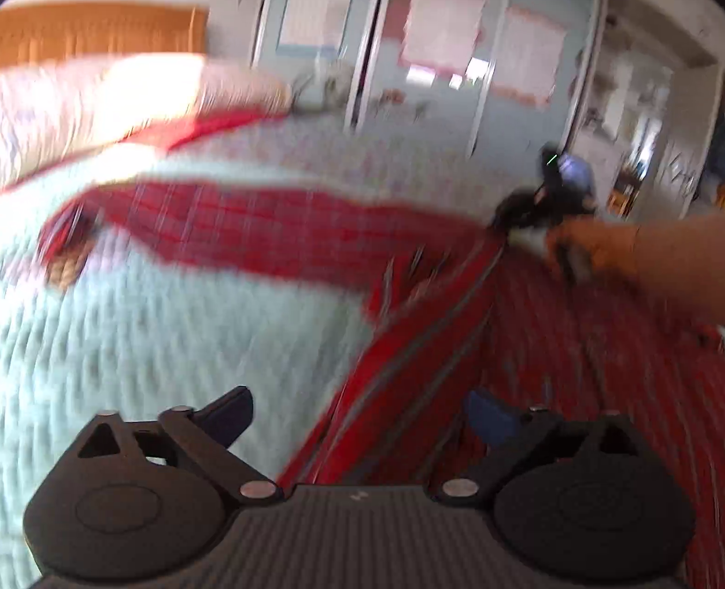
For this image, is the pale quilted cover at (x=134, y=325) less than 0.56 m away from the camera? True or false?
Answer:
true
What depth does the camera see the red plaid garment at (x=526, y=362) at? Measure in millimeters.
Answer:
Roughly 269 mm from the viewpoint.
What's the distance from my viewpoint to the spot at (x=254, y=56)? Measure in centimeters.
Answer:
It's 180.7 cm away.
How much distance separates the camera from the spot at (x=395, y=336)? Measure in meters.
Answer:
Around 0.212 m.
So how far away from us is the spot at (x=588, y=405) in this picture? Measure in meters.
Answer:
0.239 m, roughly.
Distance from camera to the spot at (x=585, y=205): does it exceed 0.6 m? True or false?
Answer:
false
